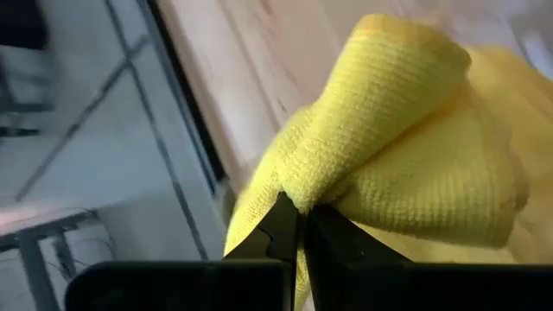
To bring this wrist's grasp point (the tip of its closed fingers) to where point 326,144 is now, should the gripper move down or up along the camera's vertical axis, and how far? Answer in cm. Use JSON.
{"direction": "up", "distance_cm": 2.3}

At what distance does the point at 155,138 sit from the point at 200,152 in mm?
1619

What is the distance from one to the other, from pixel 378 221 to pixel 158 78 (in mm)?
1802

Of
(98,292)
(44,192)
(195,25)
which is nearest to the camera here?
(98,292)

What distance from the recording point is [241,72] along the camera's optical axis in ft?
0.936

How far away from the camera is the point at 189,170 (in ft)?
5.424

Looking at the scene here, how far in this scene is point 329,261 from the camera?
68 millimetres

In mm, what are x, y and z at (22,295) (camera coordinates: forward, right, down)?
(2114, -1954, 1043)

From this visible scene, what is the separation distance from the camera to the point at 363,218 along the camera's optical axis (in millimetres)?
92

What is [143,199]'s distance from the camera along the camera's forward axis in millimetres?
1981

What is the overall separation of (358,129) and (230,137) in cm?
23.4

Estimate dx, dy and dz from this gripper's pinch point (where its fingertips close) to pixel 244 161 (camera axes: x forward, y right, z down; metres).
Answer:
(0.195, -0.048, -0.015)

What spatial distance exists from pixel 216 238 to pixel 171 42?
1456 mm

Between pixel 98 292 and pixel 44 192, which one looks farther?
pixel 44 192

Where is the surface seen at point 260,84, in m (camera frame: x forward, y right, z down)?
(0.276, -0.018, -0.073)

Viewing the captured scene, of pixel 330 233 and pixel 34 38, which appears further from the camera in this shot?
pixel 34 38

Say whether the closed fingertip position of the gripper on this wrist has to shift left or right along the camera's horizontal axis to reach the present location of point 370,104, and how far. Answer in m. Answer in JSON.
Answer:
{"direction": "right", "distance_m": 0.019}

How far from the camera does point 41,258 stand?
82.38 inches

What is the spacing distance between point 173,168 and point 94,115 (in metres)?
0.952

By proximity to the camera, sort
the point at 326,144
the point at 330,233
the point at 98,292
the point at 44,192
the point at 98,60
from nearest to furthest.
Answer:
the point at 98,292, the point at 330,233, the point at 326,144, the point at 98,60, the point at 44,192

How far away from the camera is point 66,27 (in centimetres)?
214.4

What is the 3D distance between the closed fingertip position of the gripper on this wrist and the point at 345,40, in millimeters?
169

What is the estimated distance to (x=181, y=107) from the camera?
32.6 cm

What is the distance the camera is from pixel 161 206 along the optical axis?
1.879 meters

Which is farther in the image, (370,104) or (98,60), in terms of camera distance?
(98,60)

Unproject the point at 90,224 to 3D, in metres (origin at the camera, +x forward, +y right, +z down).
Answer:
(2.434, -1.655, 0.581)

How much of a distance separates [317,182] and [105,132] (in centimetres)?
241.2
